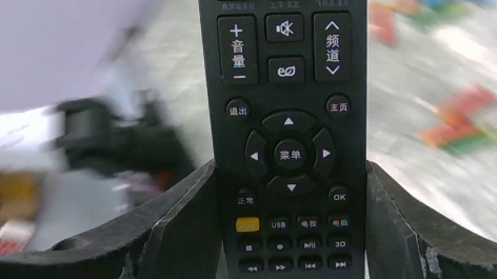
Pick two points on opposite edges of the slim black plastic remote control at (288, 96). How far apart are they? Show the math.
True size ~ 4.6 cm
Edge pixels: (209, 96), (365, 96)
Size in pixels = 365 - 209 = 156 px
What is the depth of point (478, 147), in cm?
33.2
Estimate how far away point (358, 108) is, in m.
0.125
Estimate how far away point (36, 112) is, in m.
0.483
